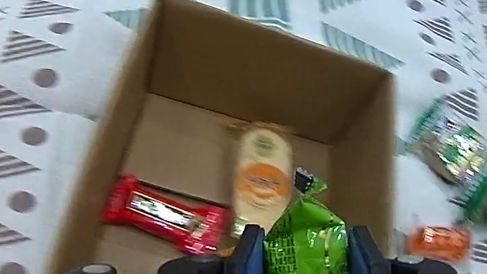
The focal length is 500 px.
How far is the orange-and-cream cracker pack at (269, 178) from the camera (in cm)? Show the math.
Physical size ≈ 3.8 cm
Edge pixels: (234, 177), (293, 180)
Size in pixels = √((293 − 234)² + (180 − 177)²) = 59 px
Depth = focal length × physical size ÷ size in pixels = 500 × 3.8 ÷ 59 = 32.2 cm
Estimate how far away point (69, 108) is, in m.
0.316
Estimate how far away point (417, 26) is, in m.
0.477
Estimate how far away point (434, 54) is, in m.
0.459
